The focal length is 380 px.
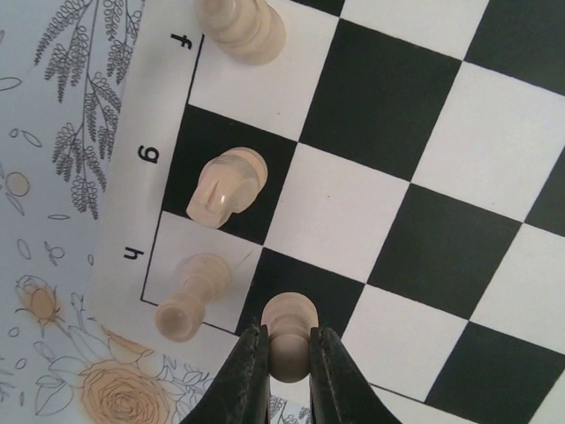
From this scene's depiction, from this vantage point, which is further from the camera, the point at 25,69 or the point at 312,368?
the point at 25,69

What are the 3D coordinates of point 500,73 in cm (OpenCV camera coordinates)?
(6.2, -3.9, 10.7)

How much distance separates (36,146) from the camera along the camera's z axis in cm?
13.2

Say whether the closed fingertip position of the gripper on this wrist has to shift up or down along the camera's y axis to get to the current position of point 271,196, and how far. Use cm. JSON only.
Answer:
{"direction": "up", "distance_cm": 3.9}

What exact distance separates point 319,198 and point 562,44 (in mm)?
79

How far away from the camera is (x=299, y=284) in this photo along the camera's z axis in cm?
13.3

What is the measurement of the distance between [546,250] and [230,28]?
0.114m

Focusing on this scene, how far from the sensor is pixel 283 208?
0.126 m

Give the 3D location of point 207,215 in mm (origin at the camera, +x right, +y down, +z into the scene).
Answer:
(-18, 1, 91)

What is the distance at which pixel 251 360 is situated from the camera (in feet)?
0.241

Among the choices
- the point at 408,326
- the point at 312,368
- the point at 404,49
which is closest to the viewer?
the point at 312,368

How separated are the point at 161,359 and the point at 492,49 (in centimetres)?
15.5

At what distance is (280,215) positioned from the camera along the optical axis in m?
0.127

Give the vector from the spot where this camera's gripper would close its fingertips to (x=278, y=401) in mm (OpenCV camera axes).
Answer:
(-3, 40, 54)

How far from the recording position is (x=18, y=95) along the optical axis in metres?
0.128

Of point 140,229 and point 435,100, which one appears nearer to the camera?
point 435,100

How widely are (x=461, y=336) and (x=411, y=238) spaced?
0.132 feet

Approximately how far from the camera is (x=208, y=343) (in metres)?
0.145

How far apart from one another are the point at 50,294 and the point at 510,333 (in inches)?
6.69

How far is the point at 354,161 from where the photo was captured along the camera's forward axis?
0.119 metres

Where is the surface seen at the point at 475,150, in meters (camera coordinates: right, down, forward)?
(0.058, -0.018, 0.114)

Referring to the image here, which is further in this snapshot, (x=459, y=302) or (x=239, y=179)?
(x=459, y=302)

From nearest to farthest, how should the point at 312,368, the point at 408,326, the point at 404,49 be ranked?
the point at 312,368 → the point at 404,49 → the point at 408,326

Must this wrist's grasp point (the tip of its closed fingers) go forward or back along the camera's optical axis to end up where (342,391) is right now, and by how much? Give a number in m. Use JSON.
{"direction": "back", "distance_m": 0.034}

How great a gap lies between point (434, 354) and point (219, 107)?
0.366 feet

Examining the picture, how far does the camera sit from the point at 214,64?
0.116 meters

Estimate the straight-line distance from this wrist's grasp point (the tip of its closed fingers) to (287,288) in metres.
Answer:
0.039
